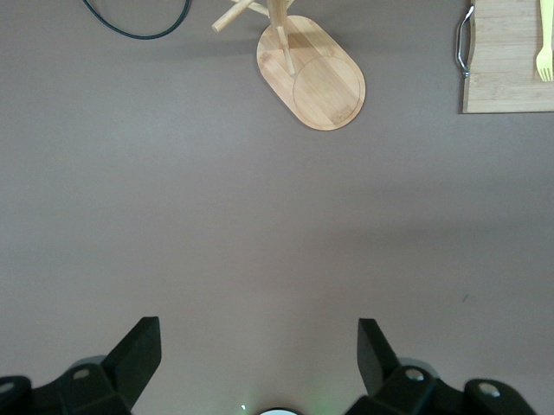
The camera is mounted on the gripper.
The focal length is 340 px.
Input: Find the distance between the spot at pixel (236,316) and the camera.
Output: around 0.690 m
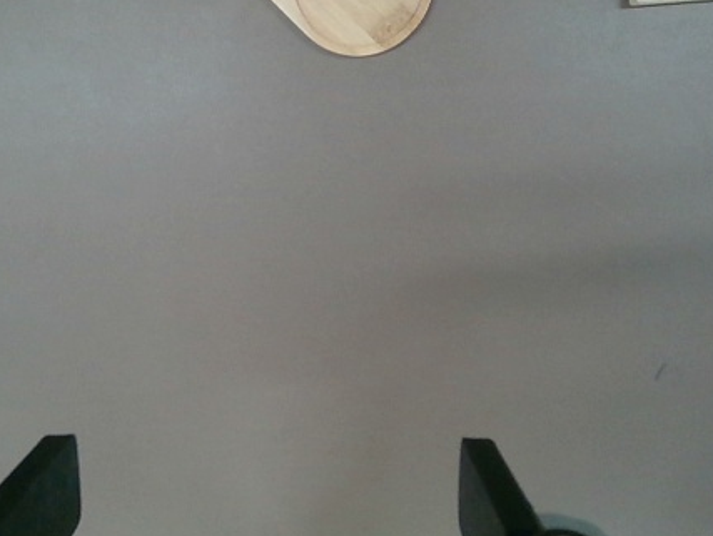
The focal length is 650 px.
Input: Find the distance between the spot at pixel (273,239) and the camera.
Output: around 0.641 m
